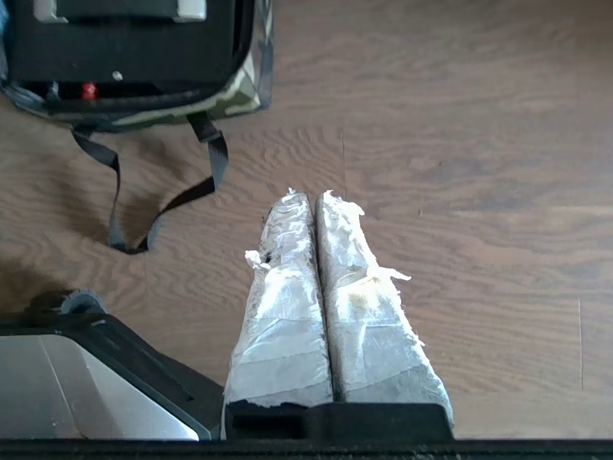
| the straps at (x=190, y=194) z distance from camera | 0.574m |
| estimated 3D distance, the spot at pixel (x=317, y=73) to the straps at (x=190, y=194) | 0.250m |
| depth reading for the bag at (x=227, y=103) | 0.474m |
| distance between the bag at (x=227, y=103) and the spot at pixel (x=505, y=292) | 0.453m |
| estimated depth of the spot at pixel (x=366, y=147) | 0.590m |
